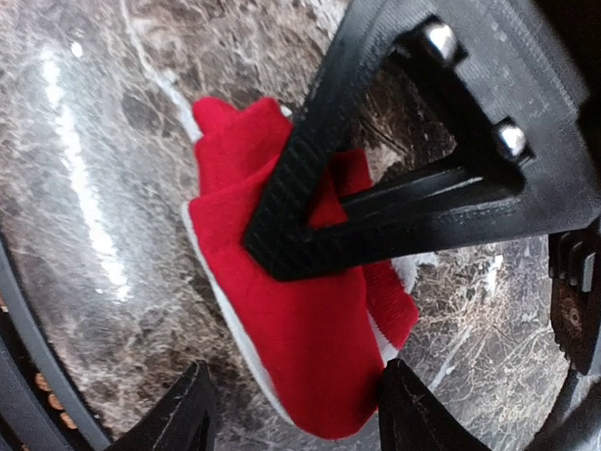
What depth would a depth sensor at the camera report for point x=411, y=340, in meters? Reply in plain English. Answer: Maybe 0.124 m.
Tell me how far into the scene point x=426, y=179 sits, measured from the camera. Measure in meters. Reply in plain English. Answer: Point x=426, y=179 sits about 0.088 m away.
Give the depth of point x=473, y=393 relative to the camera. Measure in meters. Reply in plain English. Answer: The camera is 0.141 m from point x=473, y=393.
